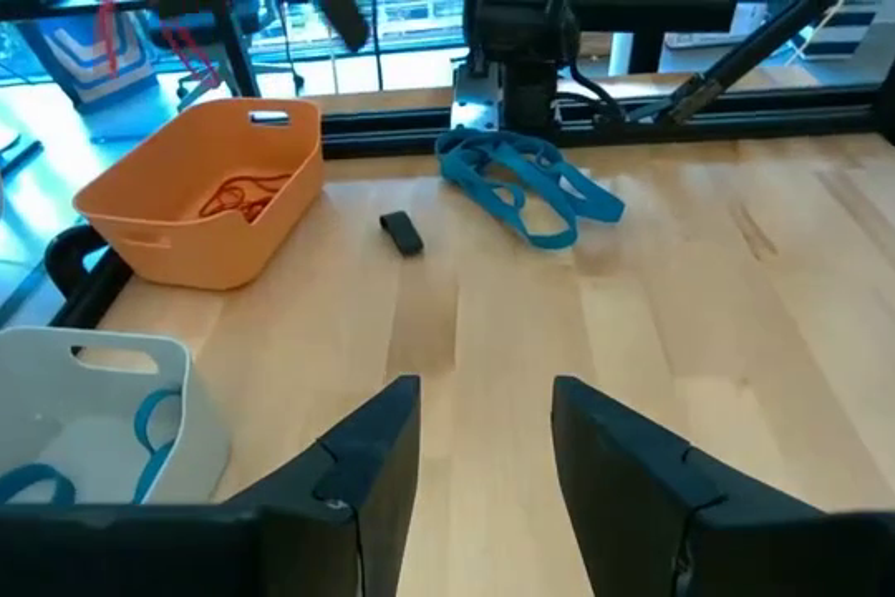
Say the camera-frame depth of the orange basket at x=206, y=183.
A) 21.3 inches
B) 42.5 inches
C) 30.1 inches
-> A)
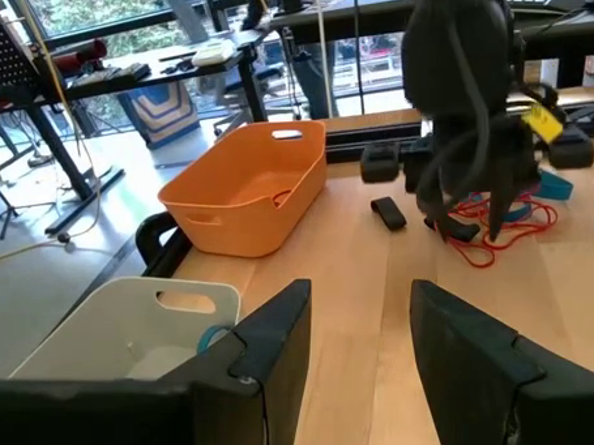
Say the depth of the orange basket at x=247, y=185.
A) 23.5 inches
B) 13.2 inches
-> A)
